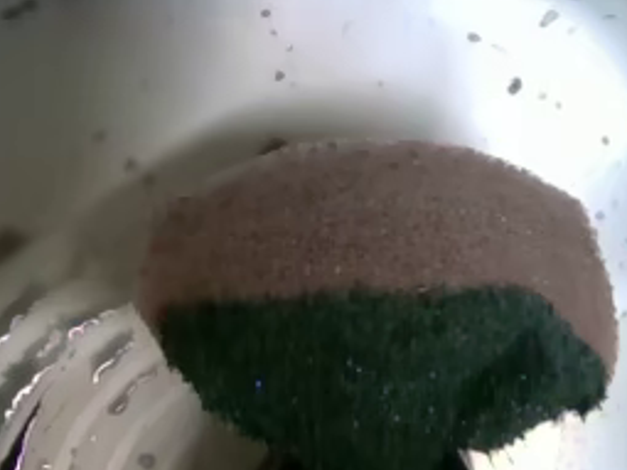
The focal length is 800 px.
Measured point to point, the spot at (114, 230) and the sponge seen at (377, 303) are 4.2 cm apart.
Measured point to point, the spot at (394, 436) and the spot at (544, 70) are 5.9 cm apart.
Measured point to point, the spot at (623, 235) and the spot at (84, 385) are 8.1 cm apart.
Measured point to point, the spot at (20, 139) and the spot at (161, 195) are 1.8 cm apart.
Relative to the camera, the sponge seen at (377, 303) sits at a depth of 7.6 cm.
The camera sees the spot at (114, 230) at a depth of 10.3 cm.
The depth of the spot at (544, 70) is 10.9 cm.
